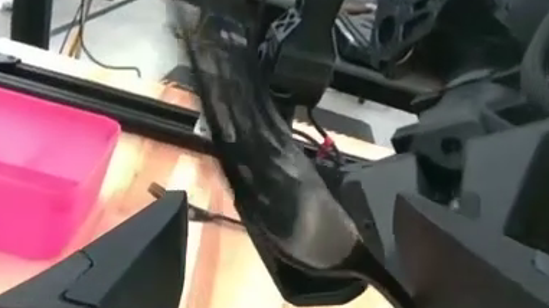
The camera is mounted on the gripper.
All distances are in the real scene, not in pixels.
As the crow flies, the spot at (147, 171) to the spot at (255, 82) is 39.1 cm.
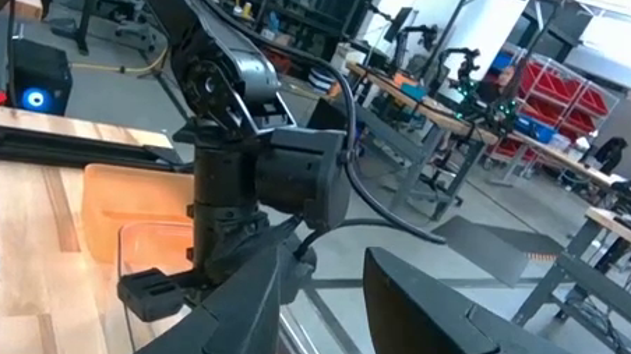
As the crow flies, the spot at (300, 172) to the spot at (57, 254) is 33.4 cm.
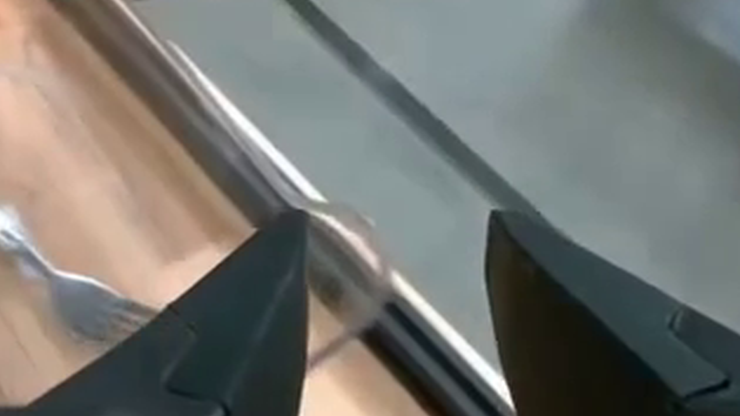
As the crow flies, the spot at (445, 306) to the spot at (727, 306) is 68.1 cm.
